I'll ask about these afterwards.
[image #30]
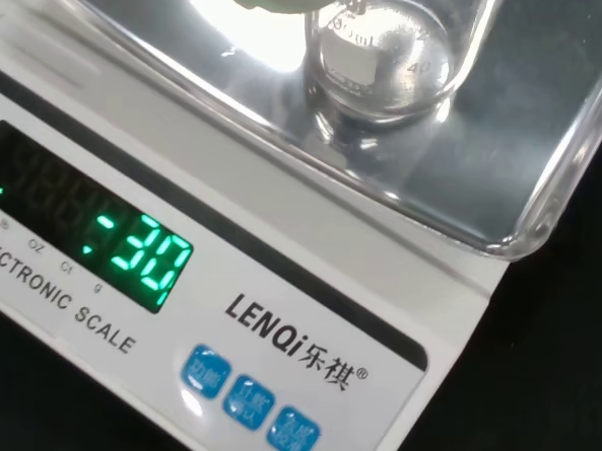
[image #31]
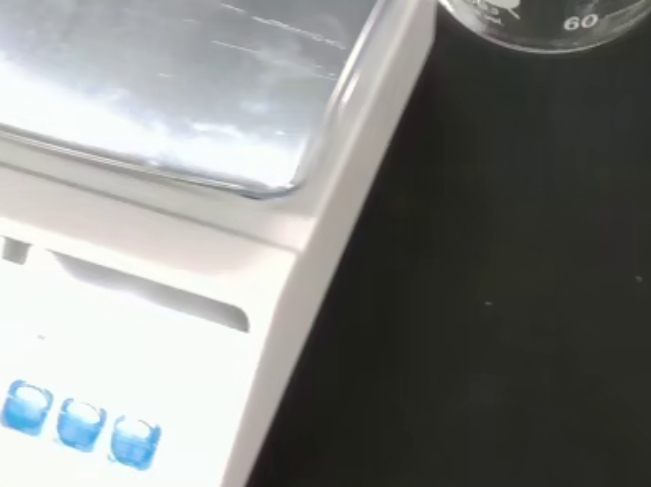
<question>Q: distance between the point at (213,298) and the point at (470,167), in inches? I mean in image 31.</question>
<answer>approx 5.7 in</answer>
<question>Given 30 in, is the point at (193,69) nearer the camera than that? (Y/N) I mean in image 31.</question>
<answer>Y.</answer>
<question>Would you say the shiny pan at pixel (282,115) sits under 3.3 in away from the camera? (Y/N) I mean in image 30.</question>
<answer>N.</answer>
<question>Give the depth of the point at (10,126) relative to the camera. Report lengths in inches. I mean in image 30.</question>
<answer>8.0 in.</answer>
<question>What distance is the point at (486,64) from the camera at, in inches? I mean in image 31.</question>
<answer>About 16.6 in.</answer>
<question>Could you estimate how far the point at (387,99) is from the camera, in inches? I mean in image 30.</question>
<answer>Close to 7.3 in.</answer>
